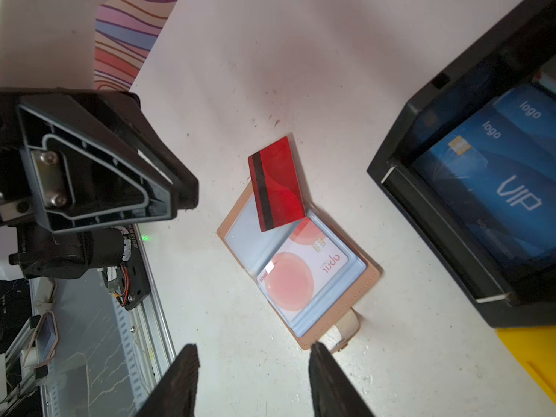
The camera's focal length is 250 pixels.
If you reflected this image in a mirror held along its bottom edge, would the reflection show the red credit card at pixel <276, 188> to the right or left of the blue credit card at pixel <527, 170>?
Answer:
left
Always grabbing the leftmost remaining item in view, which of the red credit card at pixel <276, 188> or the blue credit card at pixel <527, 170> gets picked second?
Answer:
the blue credit card
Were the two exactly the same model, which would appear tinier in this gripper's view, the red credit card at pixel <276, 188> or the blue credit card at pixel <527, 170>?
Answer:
the red credit card
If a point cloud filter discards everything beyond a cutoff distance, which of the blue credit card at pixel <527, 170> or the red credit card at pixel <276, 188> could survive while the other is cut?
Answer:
the blue credit card
